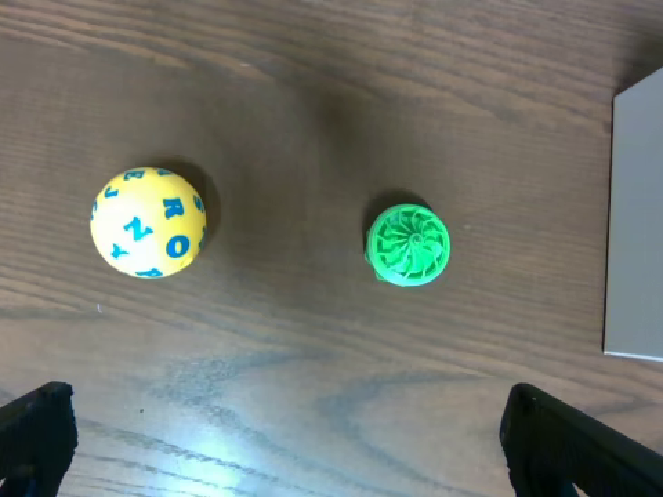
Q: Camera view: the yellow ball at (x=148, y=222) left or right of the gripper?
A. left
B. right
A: A
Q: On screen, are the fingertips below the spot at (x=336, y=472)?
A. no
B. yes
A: A
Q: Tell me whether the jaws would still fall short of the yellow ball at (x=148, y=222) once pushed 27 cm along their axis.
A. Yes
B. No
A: B
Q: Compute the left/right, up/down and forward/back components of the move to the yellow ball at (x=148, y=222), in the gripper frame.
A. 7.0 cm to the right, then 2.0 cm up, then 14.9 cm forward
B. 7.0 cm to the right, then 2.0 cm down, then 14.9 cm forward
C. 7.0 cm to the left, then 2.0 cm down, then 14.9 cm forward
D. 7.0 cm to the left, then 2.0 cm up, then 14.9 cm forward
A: C
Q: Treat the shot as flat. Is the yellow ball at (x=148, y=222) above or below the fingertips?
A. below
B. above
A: B
